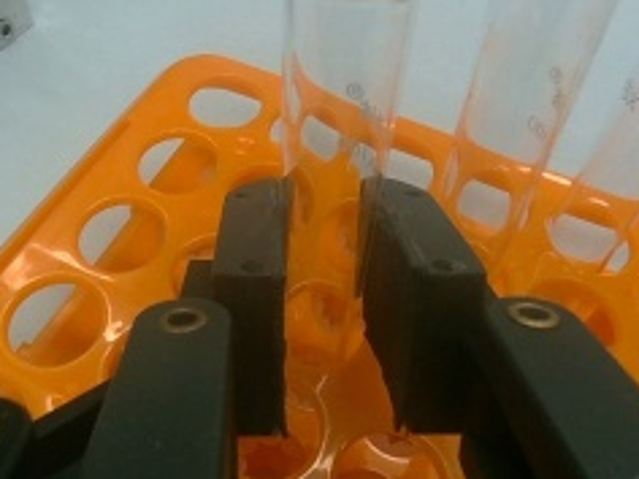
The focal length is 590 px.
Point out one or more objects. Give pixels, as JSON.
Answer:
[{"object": "rack", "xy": [85, 304]}]

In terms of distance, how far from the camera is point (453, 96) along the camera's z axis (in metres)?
0.224

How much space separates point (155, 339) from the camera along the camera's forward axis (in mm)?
68

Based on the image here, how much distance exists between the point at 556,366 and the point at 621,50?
228 millimetres

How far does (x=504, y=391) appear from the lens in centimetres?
6.7

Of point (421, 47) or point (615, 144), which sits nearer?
point (615, 144)

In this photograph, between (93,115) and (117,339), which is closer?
(117,339)

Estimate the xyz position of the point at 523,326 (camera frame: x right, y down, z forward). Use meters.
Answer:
(0.024, 0.010, 0.072)

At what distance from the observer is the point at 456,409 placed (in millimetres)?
82

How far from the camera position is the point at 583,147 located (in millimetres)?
214

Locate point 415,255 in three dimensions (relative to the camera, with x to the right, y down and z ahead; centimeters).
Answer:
(1.2, 0.2, 7.9)

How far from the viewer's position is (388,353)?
0.086 meters

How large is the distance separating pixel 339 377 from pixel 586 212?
68 millimetres

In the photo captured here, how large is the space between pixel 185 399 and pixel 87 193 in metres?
0.080

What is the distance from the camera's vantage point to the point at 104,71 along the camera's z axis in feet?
0.710

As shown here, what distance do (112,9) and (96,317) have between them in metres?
0.161

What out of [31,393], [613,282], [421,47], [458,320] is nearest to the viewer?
[458,320]

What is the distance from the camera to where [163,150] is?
139mm
